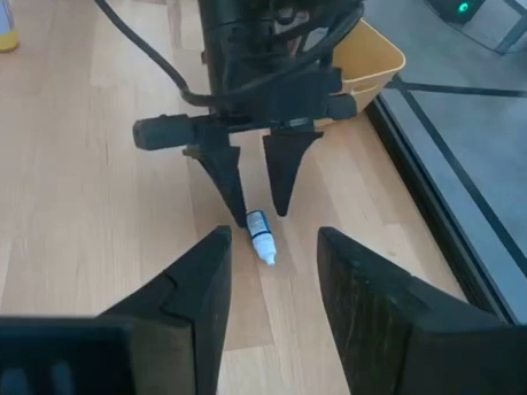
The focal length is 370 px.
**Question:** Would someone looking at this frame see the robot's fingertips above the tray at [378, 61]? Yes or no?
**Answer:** No.

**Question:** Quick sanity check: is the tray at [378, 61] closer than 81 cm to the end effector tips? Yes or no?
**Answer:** Yes.

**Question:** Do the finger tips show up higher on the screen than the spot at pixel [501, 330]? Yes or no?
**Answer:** Yes.

